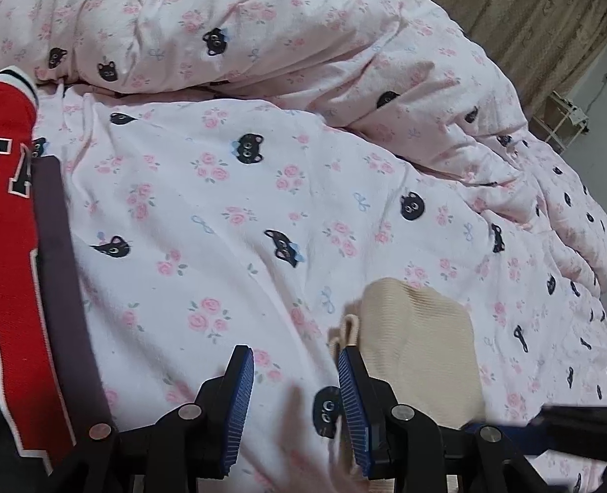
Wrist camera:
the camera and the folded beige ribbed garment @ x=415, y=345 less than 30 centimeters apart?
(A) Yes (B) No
A

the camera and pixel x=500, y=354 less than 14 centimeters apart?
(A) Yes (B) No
B

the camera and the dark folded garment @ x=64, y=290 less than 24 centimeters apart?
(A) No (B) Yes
B

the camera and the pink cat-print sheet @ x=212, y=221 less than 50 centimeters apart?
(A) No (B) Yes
B

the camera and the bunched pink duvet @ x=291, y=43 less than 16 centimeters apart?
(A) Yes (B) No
B

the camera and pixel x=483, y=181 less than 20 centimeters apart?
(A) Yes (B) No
B

